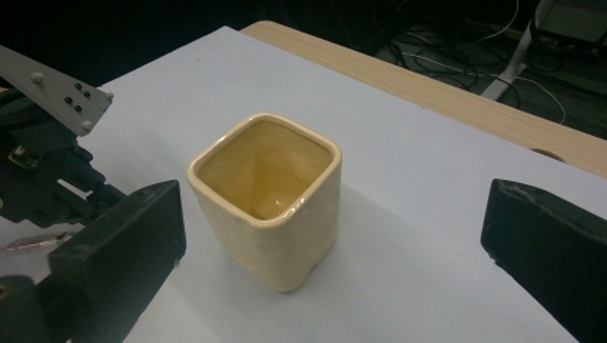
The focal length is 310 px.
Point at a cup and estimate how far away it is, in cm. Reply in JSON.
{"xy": [264, 176], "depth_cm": 26.9}
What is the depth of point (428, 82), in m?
0.466
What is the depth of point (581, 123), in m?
1.289
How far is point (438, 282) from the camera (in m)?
0.250
